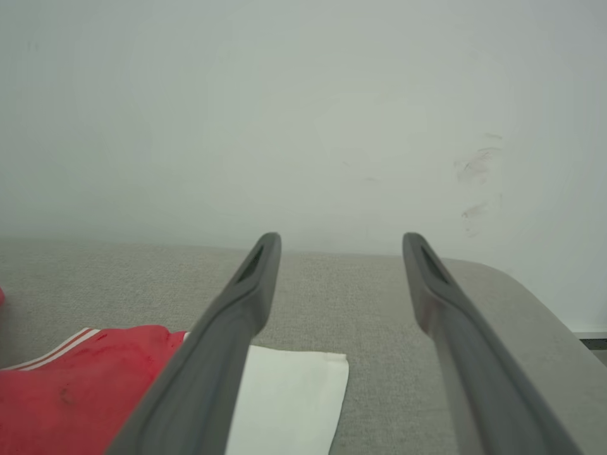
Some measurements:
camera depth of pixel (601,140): 50.8 cm
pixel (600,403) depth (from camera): 22.9 cm
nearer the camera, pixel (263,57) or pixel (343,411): pixel (343,411)
